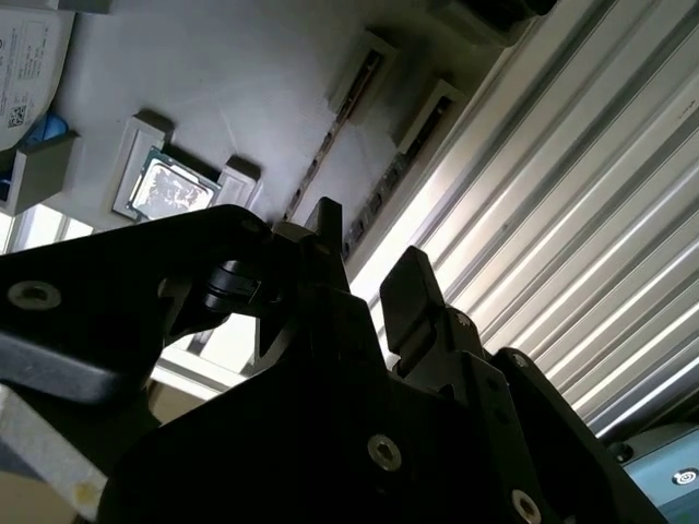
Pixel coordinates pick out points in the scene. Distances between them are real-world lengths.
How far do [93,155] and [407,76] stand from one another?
16.0 centimetres

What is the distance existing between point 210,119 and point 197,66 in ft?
0.079

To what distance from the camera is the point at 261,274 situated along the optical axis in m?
0.100

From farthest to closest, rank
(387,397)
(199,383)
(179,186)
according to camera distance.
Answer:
(199,383)
(179,186)
(387,397)

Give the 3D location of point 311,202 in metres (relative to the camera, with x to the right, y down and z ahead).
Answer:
(-0.019, -0.031, 0.229)

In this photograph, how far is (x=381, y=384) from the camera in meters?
0.075

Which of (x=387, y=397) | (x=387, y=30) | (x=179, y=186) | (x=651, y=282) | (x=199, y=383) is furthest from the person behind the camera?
(x=199, y=383)

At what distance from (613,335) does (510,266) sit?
0.311 feet

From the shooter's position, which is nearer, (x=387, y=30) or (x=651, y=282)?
(x=387, y=30)

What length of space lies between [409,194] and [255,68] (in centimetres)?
9.8

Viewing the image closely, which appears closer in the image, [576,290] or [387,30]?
[387,30]

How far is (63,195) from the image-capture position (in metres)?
0.226

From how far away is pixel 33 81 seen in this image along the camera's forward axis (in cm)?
17.7

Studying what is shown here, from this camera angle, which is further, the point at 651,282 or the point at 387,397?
the point at 651,282

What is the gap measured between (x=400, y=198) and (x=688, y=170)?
15.6cm

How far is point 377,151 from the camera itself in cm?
21.7

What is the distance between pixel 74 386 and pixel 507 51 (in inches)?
8.36

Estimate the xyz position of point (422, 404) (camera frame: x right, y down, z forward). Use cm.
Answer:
(1.4, 2.8, 8.4)

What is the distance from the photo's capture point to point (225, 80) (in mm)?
200

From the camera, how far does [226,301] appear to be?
0.321 feet

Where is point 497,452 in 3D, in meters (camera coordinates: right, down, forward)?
(0.024, 0.031, 0.070)

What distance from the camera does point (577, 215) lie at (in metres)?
0.241

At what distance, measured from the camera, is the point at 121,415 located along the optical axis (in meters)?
0.064
